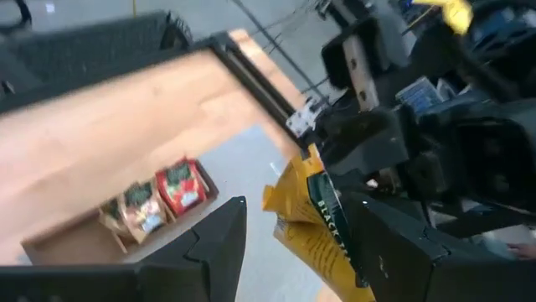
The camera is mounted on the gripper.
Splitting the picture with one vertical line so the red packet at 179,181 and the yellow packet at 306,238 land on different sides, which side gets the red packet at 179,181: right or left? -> left
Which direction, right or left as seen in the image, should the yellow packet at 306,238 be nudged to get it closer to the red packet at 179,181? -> left
